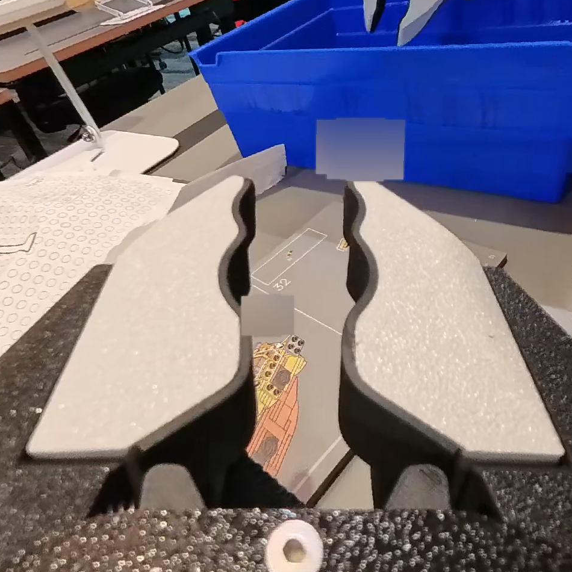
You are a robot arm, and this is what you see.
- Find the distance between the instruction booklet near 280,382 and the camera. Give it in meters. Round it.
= 0.24
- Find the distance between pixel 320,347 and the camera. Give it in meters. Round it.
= 0.25
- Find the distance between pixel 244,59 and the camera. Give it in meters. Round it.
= 0.33
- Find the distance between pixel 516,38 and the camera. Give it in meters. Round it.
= 0.40
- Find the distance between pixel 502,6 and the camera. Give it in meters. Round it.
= 0.39
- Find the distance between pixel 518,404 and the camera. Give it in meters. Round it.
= 0.07
